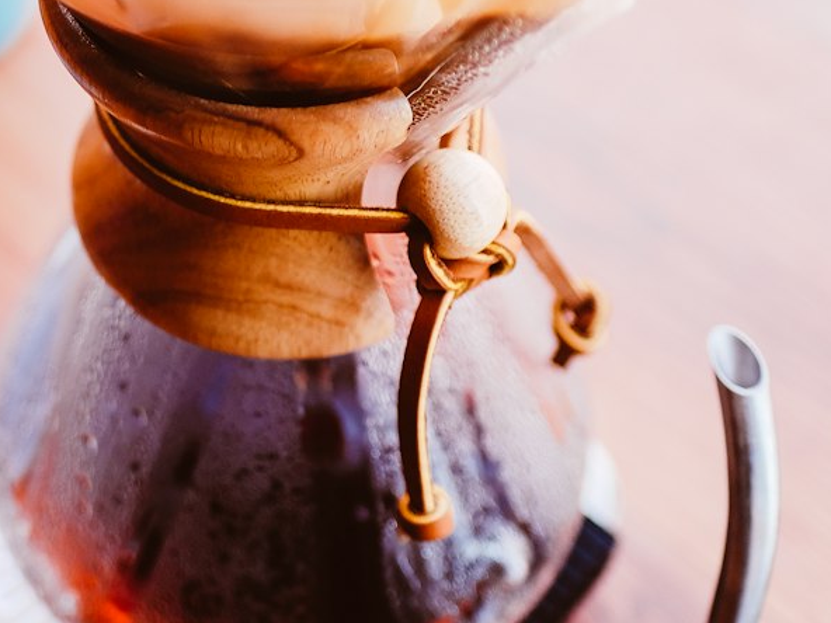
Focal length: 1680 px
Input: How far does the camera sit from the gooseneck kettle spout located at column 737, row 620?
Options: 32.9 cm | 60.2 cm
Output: 32.9 cm
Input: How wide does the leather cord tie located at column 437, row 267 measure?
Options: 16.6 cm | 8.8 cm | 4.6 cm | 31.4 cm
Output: 8.8 cm
